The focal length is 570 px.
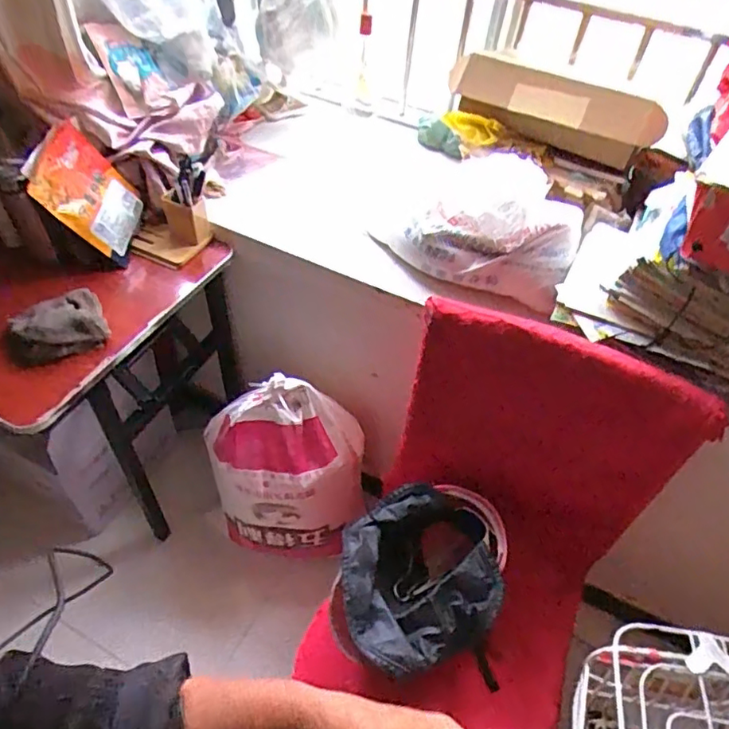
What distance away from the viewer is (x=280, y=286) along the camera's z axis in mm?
1202

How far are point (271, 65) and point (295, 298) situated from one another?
0.641m

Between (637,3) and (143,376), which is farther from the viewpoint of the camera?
(637,3)

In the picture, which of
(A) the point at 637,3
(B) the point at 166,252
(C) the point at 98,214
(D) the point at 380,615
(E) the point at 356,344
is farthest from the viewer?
(A) the point at 637,3

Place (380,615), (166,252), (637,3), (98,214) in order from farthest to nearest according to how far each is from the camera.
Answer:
(637,3) > (166,252) > (98,214) > (380,615)

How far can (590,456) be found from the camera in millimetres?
952

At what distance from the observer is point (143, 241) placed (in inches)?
42.74

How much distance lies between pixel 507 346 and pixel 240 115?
0.783 meters

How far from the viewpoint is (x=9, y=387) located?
89.9 centimetres

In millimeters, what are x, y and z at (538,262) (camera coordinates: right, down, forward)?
(305, -180, 995)

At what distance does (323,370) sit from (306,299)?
0.650 ft

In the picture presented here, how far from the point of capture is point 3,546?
133.0 cm

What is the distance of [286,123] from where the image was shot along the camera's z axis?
4.446 feet

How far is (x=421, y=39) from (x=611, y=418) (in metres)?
1.027

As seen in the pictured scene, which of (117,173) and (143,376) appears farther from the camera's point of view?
(143,376)

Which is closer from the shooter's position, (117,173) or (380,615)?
(380,615)

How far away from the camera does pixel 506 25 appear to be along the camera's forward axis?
1.264m

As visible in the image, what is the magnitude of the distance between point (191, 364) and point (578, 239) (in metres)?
0.870

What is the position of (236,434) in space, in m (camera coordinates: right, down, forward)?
(-0.257, 0.142, 1.140)

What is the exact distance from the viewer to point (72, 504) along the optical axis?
1.349m

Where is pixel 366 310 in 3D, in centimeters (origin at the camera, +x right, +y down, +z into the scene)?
(0.4, -11.2, 118.5)

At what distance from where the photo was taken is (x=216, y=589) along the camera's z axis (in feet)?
4.857

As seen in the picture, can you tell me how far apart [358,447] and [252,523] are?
0.316 m
